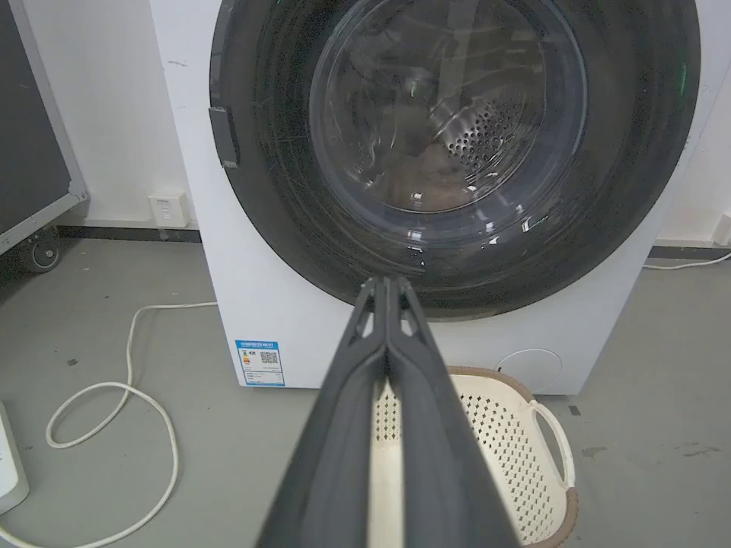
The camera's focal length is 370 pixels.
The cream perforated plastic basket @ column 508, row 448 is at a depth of 54.7 cm.
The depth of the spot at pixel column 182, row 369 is 75.6 cm.
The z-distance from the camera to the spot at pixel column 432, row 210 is 50.6 cm.
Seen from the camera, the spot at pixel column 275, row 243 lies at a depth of 47.1 cm.
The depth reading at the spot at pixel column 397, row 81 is 41.9 cm.
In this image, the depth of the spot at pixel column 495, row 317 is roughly 55.6 cm.
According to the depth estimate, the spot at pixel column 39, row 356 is 79.5 cm from the camera.
